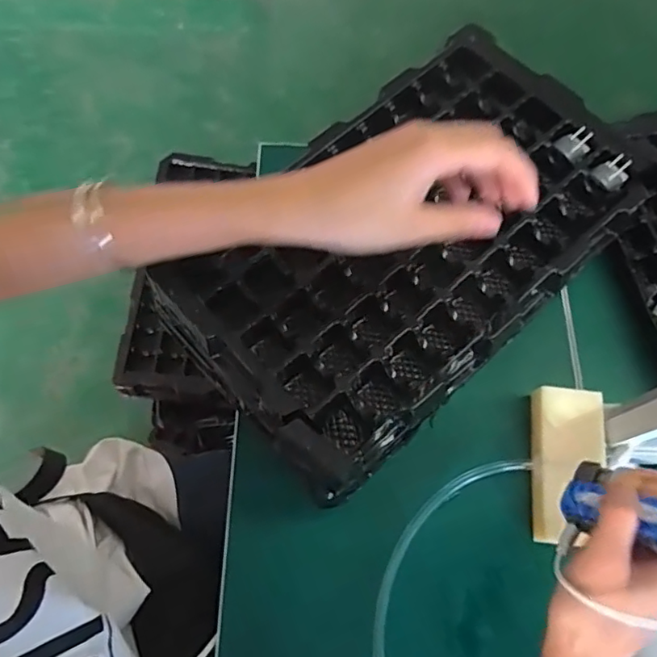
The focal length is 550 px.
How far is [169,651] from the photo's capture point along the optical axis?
395mm

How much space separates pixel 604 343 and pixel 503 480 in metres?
0.189

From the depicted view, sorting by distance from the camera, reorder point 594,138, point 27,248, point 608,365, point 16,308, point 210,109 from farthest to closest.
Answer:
point 210,109 > point 16,308 > point 608,365 > point 594,138 > point 27,248

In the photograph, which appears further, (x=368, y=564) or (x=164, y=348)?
(x=164, y=348)

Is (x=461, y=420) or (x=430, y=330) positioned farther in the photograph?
(x=461, y=420)

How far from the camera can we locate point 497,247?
0.400 metres

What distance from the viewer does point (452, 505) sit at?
0.437m

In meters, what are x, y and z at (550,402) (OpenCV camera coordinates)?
(0.179, 0.060, 0.443)

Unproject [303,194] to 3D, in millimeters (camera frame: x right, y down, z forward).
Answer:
(-14, -75, 305)

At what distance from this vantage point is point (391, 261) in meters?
0.396

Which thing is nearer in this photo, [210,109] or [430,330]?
[430,330]

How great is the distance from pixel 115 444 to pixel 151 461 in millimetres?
40

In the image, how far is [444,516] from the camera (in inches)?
17.12

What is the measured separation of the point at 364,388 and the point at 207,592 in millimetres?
204

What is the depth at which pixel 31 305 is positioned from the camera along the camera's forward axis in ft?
4.086

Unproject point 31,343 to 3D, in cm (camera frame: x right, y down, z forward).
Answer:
(-68.1, 3.4, 125.5)

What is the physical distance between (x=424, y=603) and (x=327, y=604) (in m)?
0.073

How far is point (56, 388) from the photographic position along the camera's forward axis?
1.262 meters

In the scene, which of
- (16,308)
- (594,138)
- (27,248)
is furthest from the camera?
(16,308)

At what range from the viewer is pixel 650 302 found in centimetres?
48.8

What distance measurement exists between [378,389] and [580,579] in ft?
0.538

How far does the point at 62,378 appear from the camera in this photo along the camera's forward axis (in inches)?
49.89

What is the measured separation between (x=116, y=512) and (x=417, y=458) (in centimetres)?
27.0
